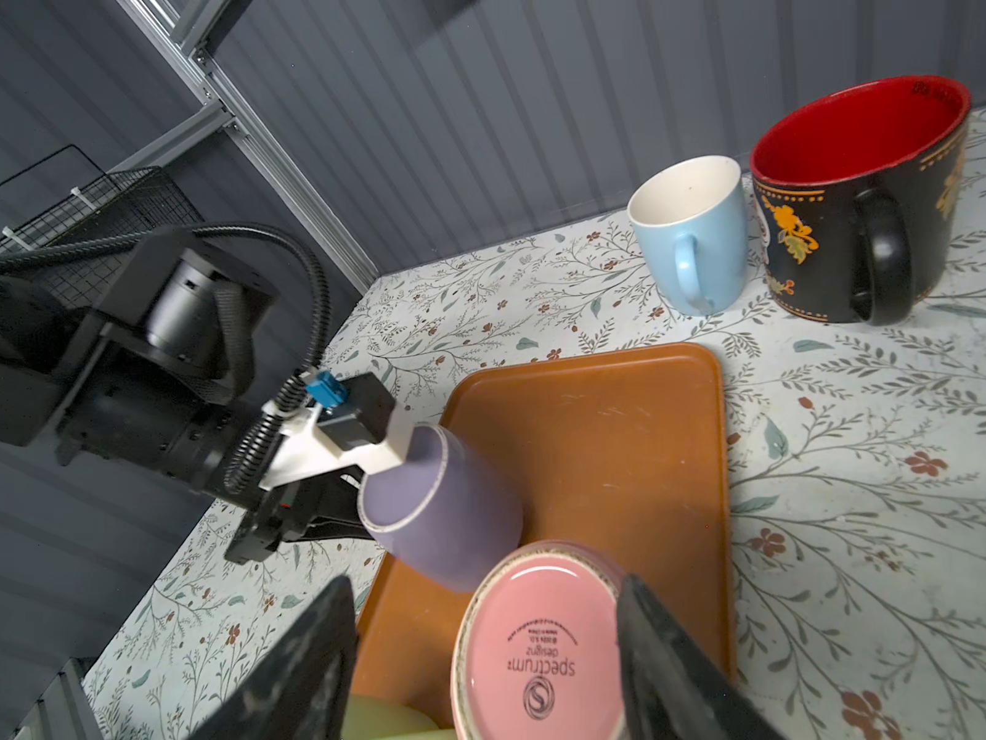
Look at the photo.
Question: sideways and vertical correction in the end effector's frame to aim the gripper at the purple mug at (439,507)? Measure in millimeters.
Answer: left 25 millimeters / down 97 millimeters

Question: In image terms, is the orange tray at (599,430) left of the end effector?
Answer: no

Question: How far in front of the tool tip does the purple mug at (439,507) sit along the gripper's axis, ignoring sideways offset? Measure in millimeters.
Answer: ~123 millimeters

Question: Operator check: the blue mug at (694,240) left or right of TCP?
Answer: right

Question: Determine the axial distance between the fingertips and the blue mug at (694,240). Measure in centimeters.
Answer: ~24.7 centimeters

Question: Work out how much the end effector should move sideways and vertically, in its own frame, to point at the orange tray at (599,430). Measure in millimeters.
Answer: right 98 millimeters / down 117 millimeters

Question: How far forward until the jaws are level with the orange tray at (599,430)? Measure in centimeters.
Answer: ~22.2 centimeters

